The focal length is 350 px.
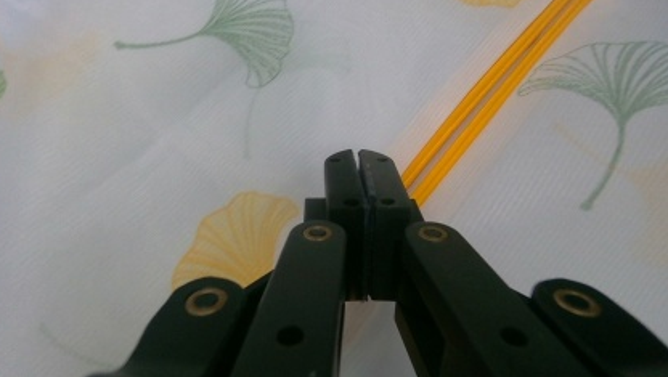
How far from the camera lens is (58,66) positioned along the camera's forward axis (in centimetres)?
12.0

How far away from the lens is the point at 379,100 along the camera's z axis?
0.121 meters

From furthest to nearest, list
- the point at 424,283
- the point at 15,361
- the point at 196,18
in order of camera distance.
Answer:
the point at 196,18
the point at 15,361
the point at 424,283

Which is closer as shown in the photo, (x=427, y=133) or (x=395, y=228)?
(x=395, y=228)

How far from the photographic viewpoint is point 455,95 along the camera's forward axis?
12.2cm

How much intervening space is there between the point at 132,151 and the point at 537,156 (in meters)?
0.133

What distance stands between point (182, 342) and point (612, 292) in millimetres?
120

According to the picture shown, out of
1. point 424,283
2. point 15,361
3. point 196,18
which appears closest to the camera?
point 424,283

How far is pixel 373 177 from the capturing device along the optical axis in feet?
0.286

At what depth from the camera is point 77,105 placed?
0.378ft

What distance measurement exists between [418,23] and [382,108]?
40 millimetres

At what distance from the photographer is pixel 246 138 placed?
4.51 inches

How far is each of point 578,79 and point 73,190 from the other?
6.88 inches

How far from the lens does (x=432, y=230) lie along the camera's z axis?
72 mm

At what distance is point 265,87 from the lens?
0.120 m

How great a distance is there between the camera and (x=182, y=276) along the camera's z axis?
0.102 metres

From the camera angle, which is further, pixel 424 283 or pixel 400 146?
pixel 400 146

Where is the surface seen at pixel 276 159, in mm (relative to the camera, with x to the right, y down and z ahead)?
(-18, -9, 113)

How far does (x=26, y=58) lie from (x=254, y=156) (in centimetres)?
9.0

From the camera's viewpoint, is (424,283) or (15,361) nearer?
(424,283)

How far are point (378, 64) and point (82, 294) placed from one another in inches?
4.68

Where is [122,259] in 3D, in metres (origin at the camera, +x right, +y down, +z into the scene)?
(-0.063, 0.021, 0.102)

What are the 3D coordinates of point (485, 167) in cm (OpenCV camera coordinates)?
(5.0, -0.7, 11.4)
